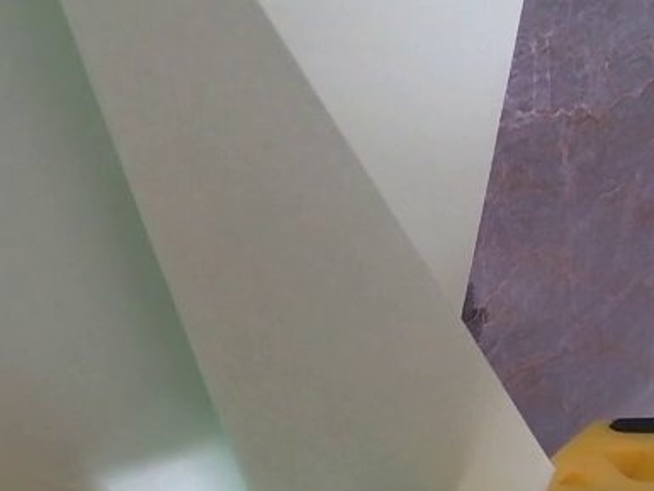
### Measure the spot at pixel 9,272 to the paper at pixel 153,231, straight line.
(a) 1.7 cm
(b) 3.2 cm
(a)

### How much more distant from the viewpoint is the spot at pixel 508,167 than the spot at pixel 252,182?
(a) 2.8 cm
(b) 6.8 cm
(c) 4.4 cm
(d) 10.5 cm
(c)

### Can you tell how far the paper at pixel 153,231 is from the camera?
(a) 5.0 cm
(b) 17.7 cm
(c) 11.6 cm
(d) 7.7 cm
(d)

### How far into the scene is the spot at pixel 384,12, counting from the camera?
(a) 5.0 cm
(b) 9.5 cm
(b)

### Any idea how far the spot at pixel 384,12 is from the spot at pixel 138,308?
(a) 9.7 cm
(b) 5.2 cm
(b)

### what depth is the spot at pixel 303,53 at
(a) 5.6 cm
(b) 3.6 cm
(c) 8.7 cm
(c)

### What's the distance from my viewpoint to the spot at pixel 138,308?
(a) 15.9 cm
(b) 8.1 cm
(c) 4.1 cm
(b)

